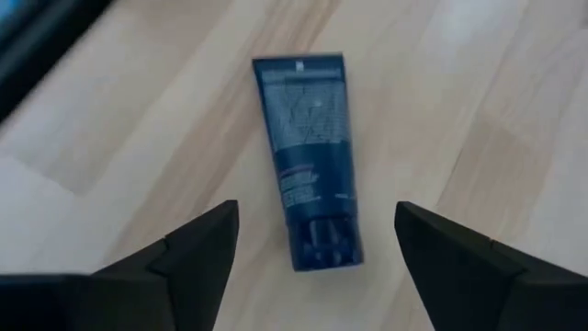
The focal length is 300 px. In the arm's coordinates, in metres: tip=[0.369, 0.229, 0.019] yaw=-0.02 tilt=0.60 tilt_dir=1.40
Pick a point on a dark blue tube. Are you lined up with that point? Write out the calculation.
Dark blue tube: pixel (308, 146)
Going straight down, the gripper lands at: (315, 216)
Error right in the picture ~ -0.003 m
Error up in the picture ~ 0.029 m
Picture right, in the arm's axes = (cos(yaw), sin(yaw)) = (cos(-0.02), sin(-0.02)) = (1.000, -0.020)
Picture up, in the arm's axes = (-sin(yaw), cos(yaw)) = (0.020, 1.000)
Move = error right * picture right + error up * picture up = -0.003 * (1.000, -0.020) + 0.029 * (0.020, 1.000) = (-0.002, 0.029) m
New position = tip + move = (0.369, 0.229) + (-0.002, 0.029) = (0.367, 0.258) m
Distance to move = sqrt((-0.002)**2 + 0.029**2) = 0.029 m
Lined up (within 0.02 m)? 0.029 >= 0.02, so no
